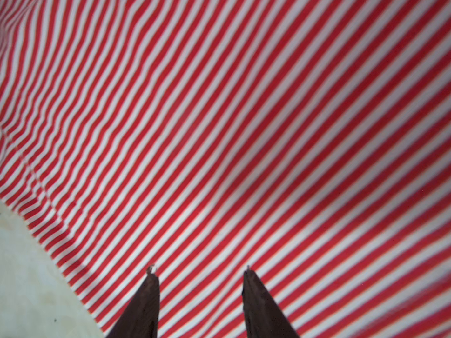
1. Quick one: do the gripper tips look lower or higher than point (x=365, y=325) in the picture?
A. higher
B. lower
A
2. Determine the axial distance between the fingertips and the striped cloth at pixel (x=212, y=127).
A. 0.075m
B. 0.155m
A
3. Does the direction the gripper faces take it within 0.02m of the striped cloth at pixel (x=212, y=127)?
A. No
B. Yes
A
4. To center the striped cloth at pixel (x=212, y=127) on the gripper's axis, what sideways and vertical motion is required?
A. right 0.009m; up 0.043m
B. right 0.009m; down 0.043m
A
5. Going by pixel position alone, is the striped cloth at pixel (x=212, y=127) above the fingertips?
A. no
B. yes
B
